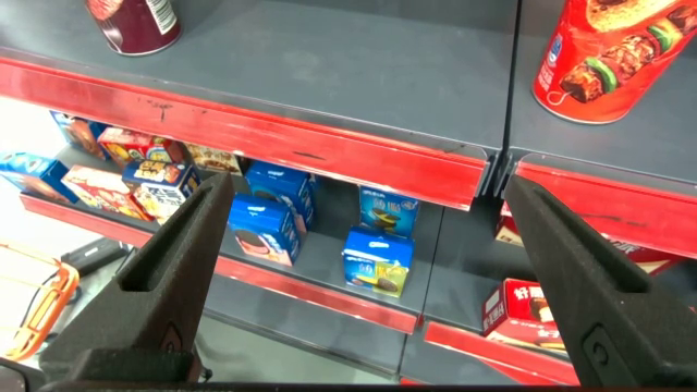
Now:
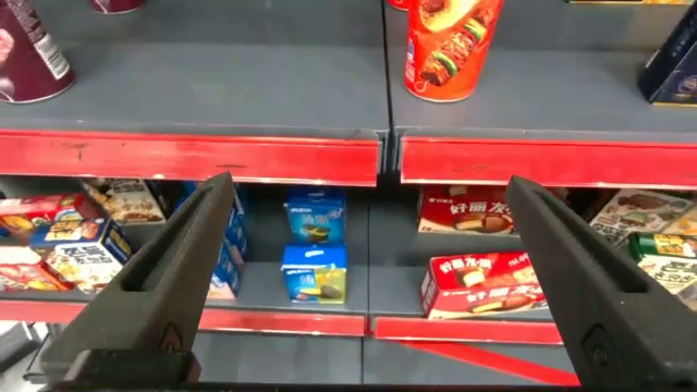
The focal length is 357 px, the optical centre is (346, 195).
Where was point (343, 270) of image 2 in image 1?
[406, 269]
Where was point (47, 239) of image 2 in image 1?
[136, 175]
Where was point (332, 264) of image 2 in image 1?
[396, 260]
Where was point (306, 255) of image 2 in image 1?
[370, 245]
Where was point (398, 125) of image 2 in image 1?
[514, 145]
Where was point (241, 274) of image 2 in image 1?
[301, 244]
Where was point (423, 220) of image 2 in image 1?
[504, 229]
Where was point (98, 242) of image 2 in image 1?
[177, 187]
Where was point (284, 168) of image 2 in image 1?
[366, 169]
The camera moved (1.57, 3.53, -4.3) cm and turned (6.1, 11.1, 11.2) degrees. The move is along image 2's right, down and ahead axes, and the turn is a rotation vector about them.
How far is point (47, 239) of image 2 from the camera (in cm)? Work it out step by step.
Same point in image 1: (136, 175)
Lens distortion: small
With the camera's turn undone = (136, 175) rotated by (-6.1, -11.1, -11.2) degrees = (32, 268)
Shift in y = 268 − 239 = 29 px
Pixels from centre = 268 − 195 = 73 px
Depth = (focal length × move down − pixels from centre × move ahead) / shift = (357 × 3.53 − 73 × (-4.3)) / 29 = (1260.21 − (-313.9)) / 29 = 1574.11 / 29 = 54.3 cm
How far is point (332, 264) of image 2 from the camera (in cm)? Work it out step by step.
Same point in image 1: (396, 260)
Lens distortion: small
With the camera's turn undone = (396, 260) rotated by (-6.1, -11.1, -11.2) degrees = (343, 295)
Shift in y = 295 − 264 = 31 px
Pixels from centre = 295 − 195 = 100 px
Depth = (focal length × move down − pixels from centre × move ahead) / shift = (357 × 3.53 − 100 × (-4.3)) / 31 = (1260.21 − (-430)) / 31 = 1690.21 / 31 = 54.5 cm
